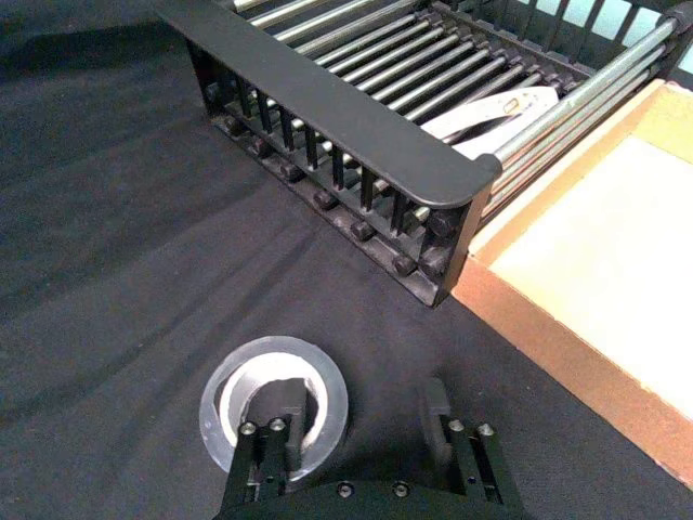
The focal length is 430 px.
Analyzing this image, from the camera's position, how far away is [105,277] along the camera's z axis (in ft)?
0.77

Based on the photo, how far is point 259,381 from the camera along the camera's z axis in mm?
191

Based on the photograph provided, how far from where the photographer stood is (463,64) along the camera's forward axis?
330 millimetres

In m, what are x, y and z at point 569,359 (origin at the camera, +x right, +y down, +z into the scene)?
(0.095, 0.040, 0.183)

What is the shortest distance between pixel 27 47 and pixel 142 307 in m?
0.32

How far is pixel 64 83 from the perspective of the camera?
0.34 m

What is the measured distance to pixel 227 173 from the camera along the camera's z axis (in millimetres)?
281

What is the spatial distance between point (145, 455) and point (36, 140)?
250 millimetres

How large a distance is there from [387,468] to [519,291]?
0.09 metres

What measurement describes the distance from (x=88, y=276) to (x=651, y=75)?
0.36 meters

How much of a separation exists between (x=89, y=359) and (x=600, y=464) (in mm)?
237

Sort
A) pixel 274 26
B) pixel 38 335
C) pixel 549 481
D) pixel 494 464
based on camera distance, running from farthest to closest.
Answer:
pixel 274 26 > pixel 38 335 > pixel 549 481 > pixel 494 464

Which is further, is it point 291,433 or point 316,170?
point 316,170

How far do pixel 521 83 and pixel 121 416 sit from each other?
333mm

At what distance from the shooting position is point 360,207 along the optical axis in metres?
0.23

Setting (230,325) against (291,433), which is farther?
(230,325)

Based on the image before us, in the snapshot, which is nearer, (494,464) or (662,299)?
(494,464)

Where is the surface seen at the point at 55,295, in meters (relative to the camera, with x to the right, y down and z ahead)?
(-0.158, 0.016, 0.227)

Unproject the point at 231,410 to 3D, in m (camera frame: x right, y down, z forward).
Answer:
(-0.048, 0.059, 0.174)

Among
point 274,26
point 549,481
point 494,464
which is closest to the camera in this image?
point 494,464

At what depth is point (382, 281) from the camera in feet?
0.76

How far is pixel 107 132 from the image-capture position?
12.06 inches

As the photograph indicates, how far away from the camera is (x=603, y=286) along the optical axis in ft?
0.74
